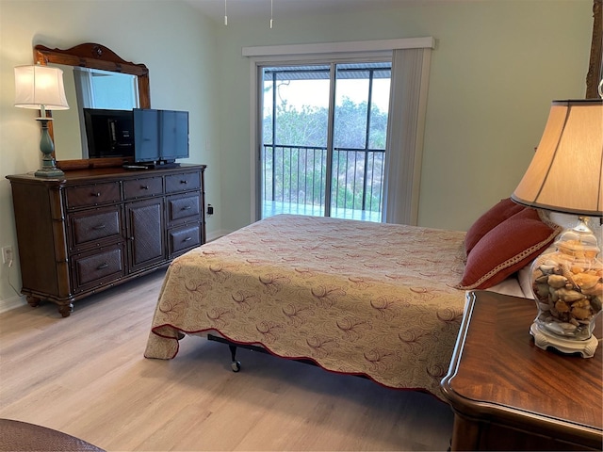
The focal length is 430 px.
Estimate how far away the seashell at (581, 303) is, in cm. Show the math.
Edge pixels: (571, 304), (589, 304)
Actual size ≈ 4.7 cm
Apparent size = 589 − 571 = 18 px
Depth = focal length × actual size ÷ apparent size = 430 × 4.7 ÷ 18 = 112.3 cm
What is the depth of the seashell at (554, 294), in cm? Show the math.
Edge pixels: (554, 282), (554, 304)
Actual size ≈ 5.8 cm
Apparent size = 304 − 282 = 22 px
Depth = focal length × actual size ÷ apparent size = 430 × 5.8 ÷ 22 = 113.4 cm
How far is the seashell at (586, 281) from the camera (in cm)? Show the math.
Edge pixels: (575, 283), (601, 277)
Actual size ≈ 6.8 cm
Apparent size = √((601 − 575)² + (283 − 277)²) = 27 px
Depth = focal length × actual size ÷ apparent size = 430 × 6.8 ÷ 27 = 108.3 cm
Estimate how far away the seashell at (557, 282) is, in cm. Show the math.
Edge pixels: (547, 281), (567, 281)
Actual size ≈ 5.4 cm
Apparent size = 567 − 547 = 20 px
Depth = focal length × actual size ÷ apparent size = 430 × 5.4 ÷ 20 = 116.1 cm
